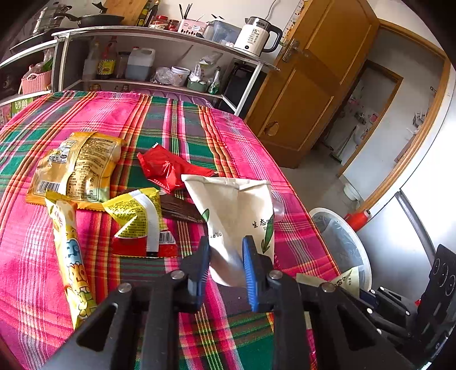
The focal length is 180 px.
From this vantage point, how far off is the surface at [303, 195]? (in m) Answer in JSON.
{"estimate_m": 1.368}

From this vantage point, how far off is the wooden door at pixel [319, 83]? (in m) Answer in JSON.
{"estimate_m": 0.932}

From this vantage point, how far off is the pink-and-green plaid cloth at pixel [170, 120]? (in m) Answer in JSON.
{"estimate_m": 0.291}

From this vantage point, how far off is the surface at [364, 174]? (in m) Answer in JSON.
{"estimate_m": 1.835}

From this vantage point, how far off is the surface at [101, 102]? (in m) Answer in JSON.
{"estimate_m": 0.257}

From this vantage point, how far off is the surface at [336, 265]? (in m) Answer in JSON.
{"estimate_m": 0.196}

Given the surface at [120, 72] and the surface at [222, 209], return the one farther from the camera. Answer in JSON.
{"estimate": "surface at [120, 72]"}

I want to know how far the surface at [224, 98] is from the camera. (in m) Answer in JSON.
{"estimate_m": 1.035}

